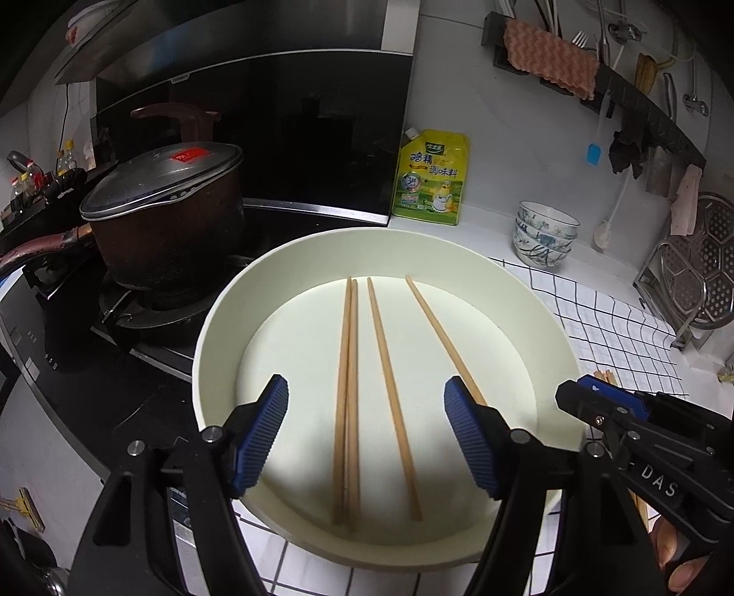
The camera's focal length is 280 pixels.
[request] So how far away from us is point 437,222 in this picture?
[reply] Approximately 19.6in
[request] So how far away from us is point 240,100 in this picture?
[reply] Approximately 14.2in
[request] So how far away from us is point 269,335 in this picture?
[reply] Approximately 9.5in
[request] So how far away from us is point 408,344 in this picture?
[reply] Approximately 9.9in
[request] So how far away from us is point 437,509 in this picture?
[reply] Approximately 5.8in
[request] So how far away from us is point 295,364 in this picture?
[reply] Approximately 8.8in
